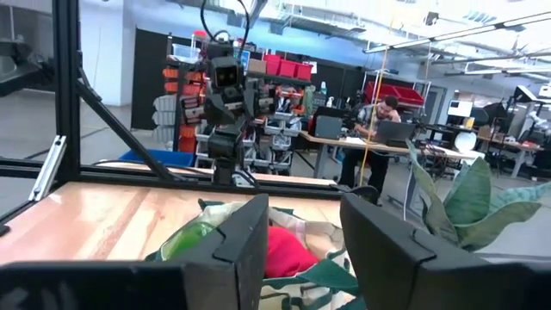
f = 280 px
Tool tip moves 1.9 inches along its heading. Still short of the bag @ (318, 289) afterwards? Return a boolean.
True

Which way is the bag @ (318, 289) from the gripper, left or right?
Right.

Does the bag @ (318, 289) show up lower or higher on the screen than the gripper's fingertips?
Lower.

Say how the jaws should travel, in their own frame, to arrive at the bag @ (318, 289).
Right: 1.0 inches, down: 5.1 inches, forward: 3.3 inches.

